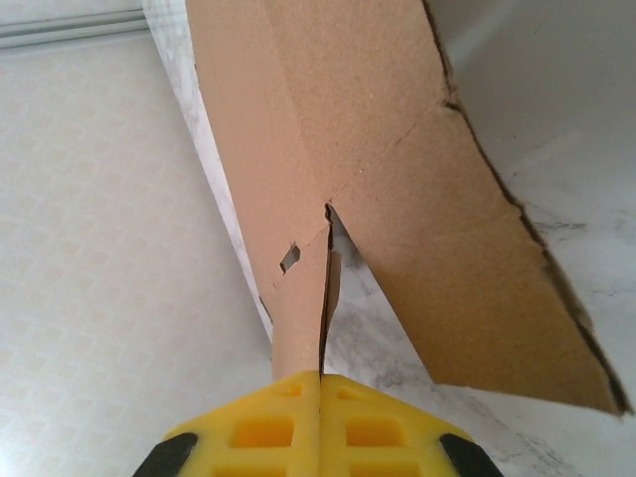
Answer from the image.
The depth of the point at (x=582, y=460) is 17 cm.
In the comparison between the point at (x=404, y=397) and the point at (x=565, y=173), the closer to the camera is the point at (x=565, y=173).
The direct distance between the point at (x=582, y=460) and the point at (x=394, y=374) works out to 15 cm.
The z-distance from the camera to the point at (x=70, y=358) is 67 cm.
